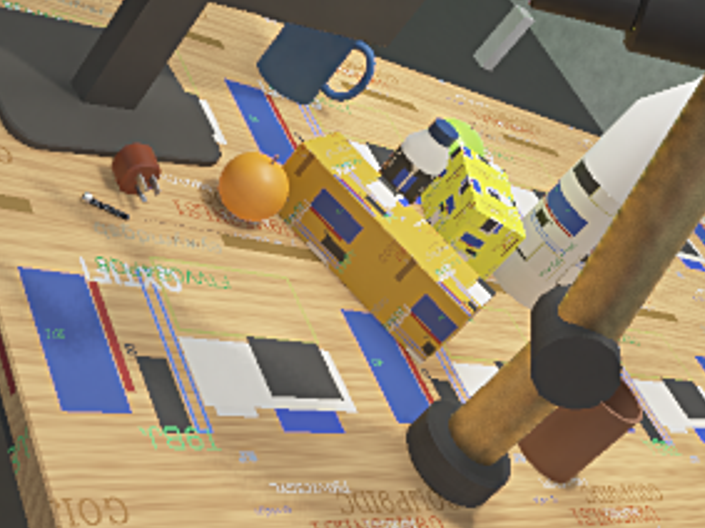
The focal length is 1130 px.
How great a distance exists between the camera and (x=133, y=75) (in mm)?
935

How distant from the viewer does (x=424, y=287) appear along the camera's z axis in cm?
96.9

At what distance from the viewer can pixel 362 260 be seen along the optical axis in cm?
99.0

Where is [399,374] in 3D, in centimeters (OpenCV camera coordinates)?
(4.0, 9.4, 96.0)

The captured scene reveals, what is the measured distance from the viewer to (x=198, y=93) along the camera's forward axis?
42.62 inches

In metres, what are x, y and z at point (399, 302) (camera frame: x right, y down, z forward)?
(0.041, 0.033, 0.983)

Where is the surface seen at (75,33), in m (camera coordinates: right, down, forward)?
(-0.246, -0.206, 0.999)

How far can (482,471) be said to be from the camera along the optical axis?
0.870 metres

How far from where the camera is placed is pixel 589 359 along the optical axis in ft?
2.622

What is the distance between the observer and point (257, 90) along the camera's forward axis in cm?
116.4

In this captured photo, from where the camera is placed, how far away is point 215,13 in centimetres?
123.1

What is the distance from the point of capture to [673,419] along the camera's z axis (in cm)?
123.3
